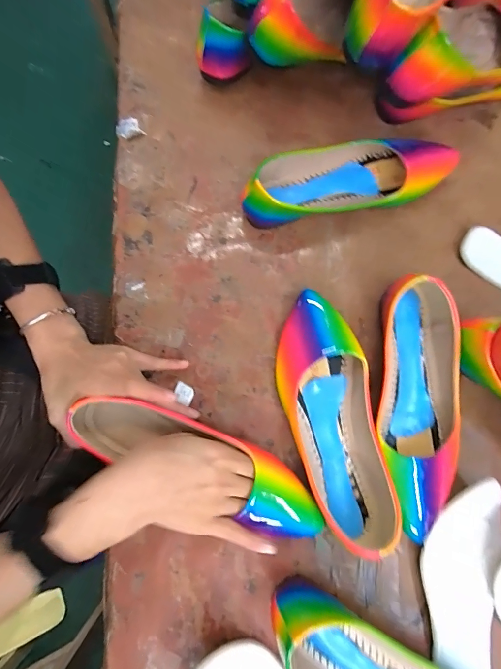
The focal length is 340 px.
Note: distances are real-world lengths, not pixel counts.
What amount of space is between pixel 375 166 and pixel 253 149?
15.2 cm

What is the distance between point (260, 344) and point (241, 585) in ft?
0.788

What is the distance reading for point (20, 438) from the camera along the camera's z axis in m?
0.355

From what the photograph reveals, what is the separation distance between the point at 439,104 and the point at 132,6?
440 mm

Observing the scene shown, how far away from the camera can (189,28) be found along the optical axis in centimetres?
48.0

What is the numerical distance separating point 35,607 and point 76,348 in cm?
102.8

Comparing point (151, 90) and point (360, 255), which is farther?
point (151, 90)

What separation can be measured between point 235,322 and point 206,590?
0.269m

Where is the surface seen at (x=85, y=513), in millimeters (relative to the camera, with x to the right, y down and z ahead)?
(-121, 131, 246)

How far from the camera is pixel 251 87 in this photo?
1.433ft

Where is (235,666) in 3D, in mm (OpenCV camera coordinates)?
(-13, 291, 294)

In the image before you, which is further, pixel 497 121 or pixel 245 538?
pixel 497 121

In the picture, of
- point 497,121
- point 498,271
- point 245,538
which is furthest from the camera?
point 497,121

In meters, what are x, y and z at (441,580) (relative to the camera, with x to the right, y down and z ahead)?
(0.179, 0.230, 0.314)

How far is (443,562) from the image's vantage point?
1.033 feet

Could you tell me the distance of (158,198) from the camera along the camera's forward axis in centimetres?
40.7

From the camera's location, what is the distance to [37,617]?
90.5 cm

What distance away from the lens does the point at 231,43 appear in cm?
38.8

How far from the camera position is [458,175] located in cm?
40.1

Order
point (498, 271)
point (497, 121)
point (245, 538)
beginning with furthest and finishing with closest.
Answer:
point (497, 121) → point (498, 271) → point (245, 538)

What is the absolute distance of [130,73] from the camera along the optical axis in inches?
17.58

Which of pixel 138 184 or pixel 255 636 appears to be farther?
pixel 138 184

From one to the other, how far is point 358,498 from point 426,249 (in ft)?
0.972
